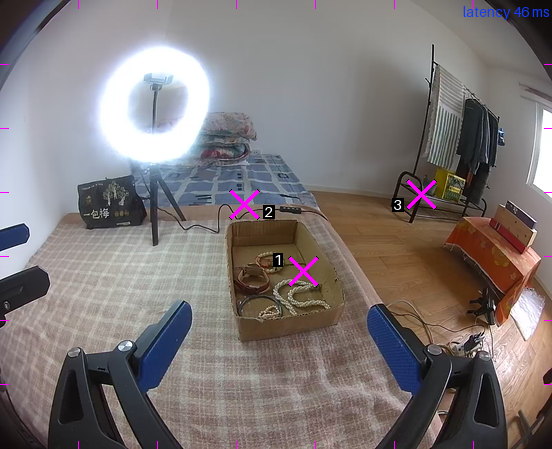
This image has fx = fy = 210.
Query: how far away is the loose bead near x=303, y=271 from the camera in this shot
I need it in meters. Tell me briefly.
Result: The distance between the lens and the loose bead near x=303, y=271 is 0.431m.
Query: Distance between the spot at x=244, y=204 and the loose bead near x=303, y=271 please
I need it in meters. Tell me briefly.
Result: Measured in 3D, the distance from the spot at x=244, y=204 to the loose bead near x=303, y=271 is 0.358m.
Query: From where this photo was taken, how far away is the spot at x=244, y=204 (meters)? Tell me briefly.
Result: Looking through the camera, the spot at x=244, y=204 is about 0.693m away.
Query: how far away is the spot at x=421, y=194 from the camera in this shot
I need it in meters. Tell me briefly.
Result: The spot at x=421, y=194 sits 1.425m from the camera.
